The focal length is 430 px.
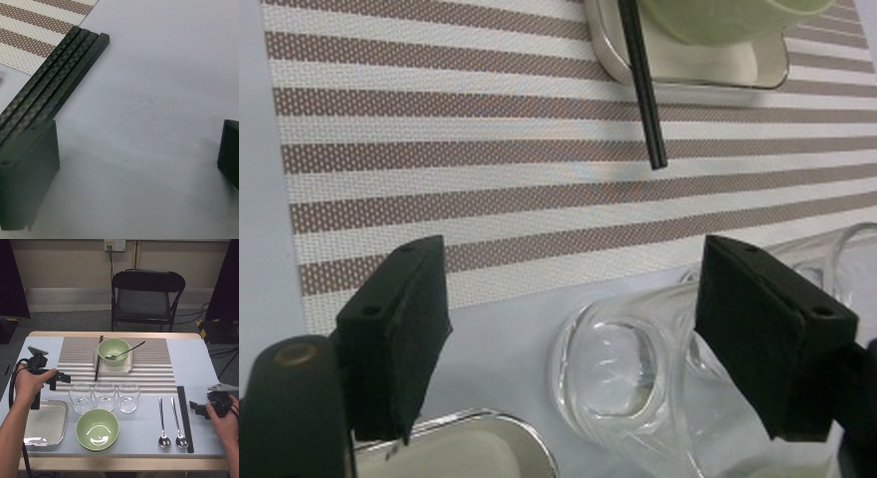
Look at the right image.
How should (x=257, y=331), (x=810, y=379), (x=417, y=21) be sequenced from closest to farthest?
(x=810, y=379), (x=257, y=331), (x=417, y=21)

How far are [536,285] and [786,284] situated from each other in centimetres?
12.3

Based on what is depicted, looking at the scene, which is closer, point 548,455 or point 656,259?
point 548,455

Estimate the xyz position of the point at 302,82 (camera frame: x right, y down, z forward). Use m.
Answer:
(-0.098, -0.060, 0.158)

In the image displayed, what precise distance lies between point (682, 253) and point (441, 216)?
13.4 centimetres

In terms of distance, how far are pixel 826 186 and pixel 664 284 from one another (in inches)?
6.99

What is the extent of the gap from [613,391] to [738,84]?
19.0 centimetres

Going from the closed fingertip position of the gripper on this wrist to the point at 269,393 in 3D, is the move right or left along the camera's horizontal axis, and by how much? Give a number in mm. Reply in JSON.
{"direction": "left", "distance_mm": 42}

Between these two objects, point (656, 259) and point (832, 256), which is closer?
point (832, 256)

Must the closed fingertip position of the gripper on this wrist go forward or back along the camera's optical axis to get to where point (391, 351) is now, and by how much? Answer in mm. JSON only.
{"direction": "back", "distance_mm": 46}

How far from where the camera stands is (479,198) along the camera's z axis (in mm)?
186

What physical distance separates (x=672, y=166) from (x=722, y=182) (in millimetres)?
40

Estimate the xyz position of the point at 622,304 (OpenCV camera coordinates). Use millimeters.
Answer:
(31, 32, 215)

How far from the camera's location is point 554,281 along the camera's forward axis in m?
0.198

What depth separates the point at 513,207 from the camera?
0.635 feet

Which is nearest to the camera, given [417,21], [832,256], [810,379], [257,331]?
[810,379]

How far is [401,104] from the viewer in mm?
176

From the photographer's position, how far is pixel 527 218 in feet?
0.644

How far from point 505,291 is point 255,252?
0.309ft

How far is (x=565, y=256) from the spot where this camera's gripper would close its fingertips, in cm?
9.0

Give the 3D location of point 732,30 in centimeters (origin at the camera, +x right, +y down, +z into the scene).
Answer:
(8.9, -10.7, 22.6)

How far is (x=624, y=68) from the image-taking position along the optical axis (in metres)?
0.222

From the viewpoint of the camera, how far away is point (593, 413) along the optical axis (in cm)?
19.3

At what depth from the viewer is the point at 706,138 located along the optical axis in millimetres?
268

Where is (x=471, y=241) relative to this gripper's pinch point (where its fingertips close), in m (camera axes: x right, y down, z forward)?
(-0.040, -0.005, 0.068)

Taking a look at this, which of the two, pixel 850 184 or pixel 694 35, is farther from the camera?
pixel 850 184

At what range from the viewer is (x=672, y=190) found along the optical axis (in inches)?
9.67
